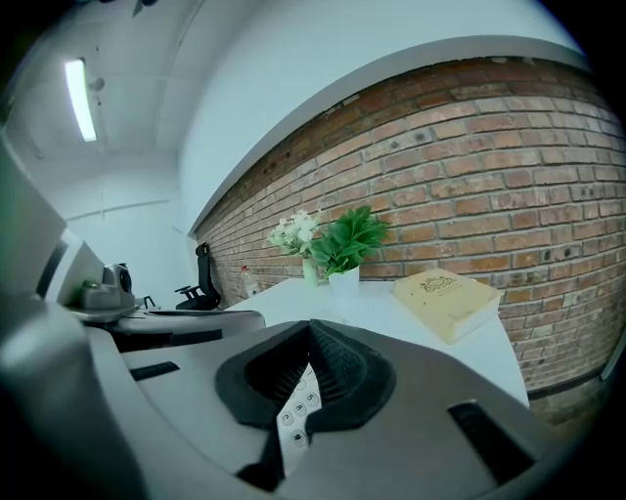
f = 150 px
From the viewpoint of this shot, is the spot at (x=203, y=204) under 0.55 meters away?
Nope.
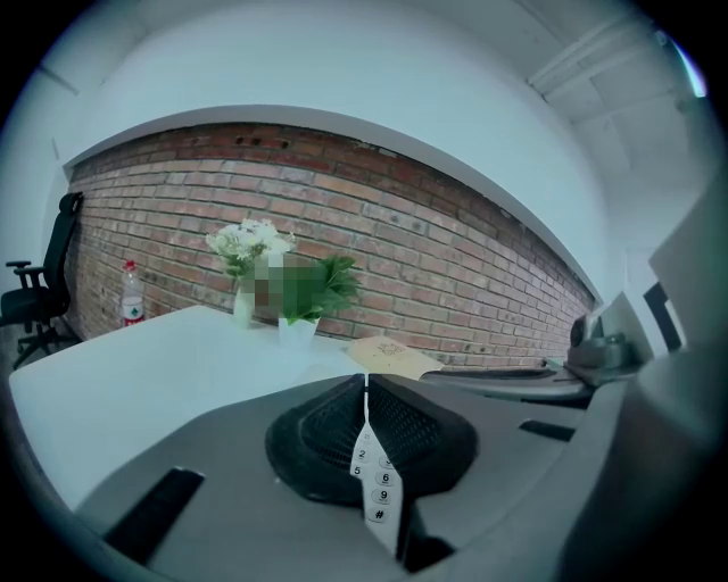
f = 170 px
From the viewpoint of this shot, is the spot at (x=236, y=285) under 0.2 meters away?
Nope.
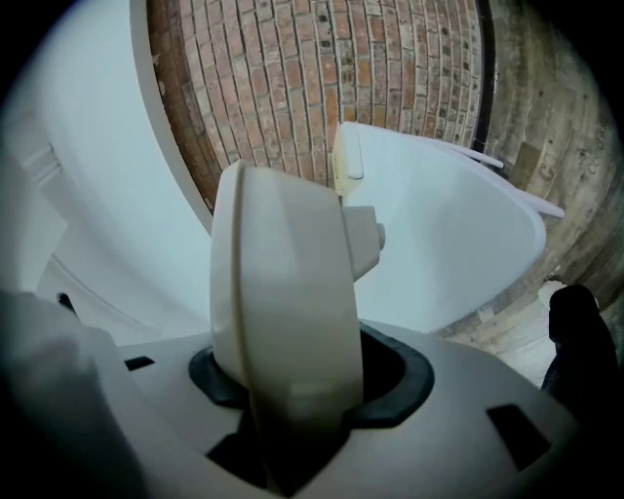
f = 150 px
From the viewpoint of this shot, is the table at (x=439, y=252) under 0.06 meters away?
Nope.
